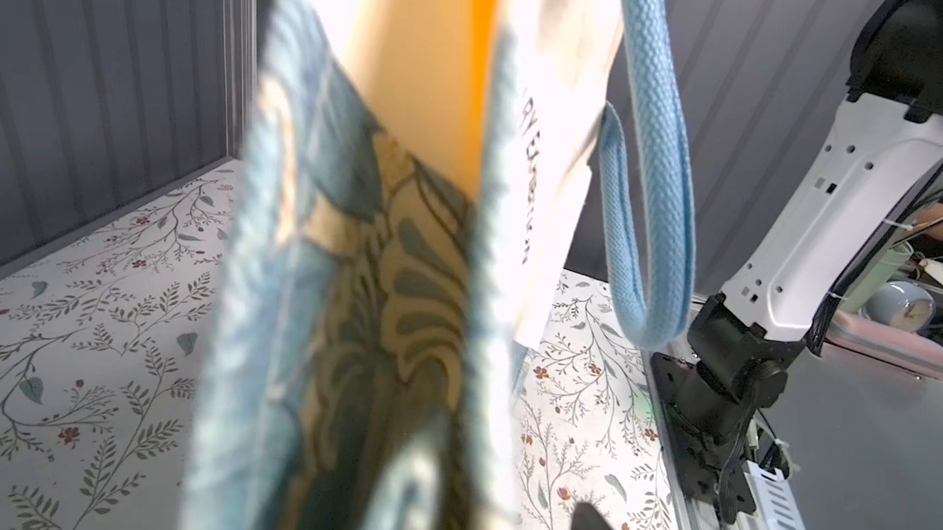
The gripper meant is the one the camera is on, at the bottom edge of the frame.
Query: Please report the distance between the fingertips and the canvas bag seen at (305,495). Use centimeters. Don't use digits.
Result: Four centimetres.
